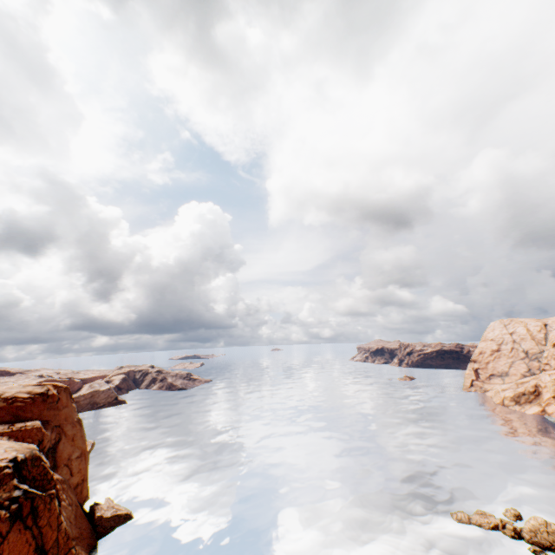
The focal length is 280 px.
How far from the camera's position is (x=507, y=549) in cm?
3300

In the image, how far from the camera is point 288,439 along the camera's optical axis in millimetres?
69188

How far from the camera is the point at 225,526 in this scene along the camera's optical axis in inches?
1529

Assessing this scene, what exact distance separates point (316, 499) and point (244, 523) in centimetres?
1189

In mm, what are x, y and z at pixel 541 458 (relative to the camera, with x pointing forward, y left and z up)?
(54375, -51741, -35429)

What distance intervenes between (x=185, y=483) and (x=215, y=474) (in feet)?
18.5

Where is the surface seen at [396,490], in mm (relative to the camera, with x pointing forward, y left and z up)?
(45750, -19658, -35099)

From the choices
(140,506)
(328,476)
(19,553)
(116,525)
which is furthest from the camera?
(328,476)

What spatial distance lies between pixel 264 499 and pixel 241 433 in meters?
31.4

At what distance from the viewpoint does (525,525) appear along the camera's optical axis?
35062mm

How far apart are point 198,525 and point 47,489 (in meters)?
21.2

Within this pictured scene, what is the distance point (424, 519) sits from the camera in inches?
1521

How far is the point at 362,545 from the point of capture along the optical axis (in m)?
34.6

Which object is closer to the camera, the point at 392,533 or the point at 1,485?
the point at 1,485

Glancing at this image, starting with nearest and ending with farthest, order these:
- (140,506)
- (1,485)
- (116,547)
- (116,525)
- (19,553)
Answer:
(19,553) → (1,485) → (116,547) → (116,525) → (140,506)

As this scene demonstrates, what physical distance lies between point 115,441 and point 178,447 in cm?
1922

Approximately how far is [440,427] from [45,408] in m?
85.7

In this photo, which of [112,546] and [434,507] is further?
[434,507]

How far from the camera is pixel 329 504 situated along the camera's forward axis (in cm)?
4291

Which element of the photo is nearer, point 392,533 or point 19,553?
point 19,553

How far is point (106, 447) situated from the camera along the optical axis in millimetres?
68562

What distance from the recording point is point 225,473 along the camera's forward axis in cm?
5347

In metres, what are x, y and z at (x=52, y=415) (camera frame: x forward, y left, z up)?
(43.41, 35.20, -21.64)
